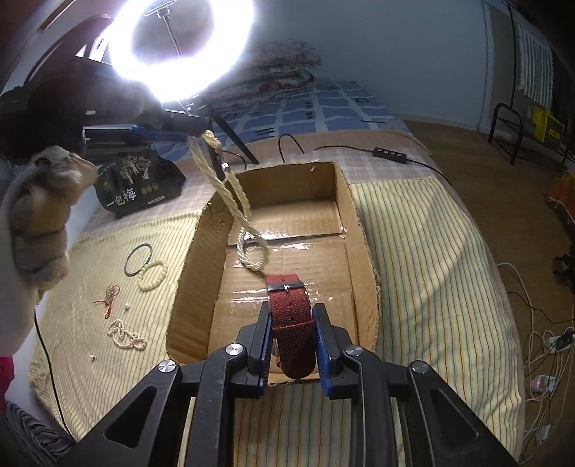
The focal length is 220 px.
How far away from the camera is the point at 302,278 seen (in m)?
0.246

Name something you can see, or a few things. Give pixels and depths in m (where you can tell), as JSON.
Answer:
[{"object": "black bangle", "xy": [137, 259]}, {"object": "necklace", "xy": [230, 194]}, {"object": "small pearl strand", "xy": [126, 336]}, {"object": "red woven watch strap", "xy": [290, 320], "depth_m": 0.100}, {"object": "cream bead bracelet", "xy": [153, 275]}, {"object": "box", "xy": [345, 201], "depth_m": 0.259}]

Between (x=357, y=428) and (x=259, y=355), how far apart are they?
0.145 ft

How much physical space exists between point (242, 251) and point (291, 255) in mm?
65

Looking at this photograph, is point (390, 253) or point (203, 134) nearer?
point (203, 134)

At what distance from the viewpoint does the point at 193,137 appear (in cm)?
16.0

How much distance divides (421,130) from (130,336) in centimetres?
179.0

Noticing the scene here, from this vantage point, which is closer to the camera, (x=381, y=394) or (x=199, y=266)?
(x=381, y=394)

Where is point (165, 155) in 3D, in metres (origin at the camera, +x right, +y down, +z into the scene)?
(-0.485, -0.369, 0.716)

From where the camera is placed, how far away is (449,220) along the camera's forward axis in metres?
0.253

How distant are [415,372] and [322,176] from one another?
11.03 inches

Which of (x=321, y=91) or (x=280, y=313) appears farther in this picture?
(x=321, y=91)

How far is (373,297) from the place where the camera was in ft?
0.531

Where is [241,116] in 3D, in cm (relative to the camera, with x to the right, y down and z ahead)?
(-20.5, -57.1, 80.8)

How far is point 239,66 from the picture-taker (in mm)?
774

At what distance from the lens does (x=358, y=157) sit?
401 mm

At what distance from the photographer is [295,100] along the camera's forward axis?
839 mm

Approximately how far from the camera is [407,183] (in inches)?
12.48
